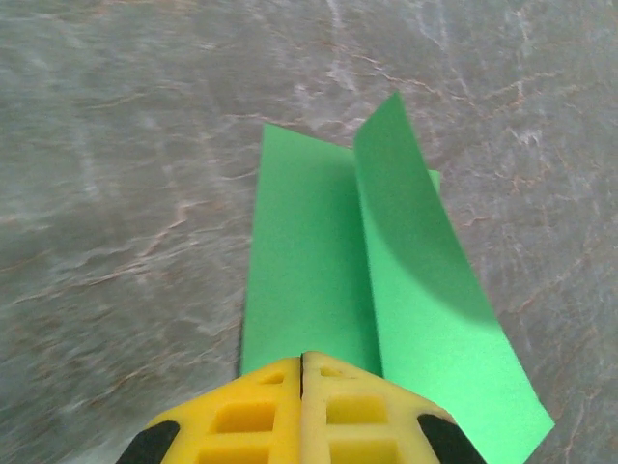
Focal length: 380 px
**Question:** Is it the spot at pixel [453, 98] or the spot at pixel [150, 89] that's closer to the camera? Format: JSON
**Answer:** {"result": "spot at pixel [150, 89]"}

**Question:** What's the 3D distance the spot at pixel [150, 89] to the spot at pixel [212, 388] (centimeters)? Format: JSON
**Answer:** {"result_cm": 9.5}

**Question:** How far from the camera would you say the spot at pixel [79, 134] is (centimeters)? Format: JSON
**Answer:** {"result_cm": 10.4}

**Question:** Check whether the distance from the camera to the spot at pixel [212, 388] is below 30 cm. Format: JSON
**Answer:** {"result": true}

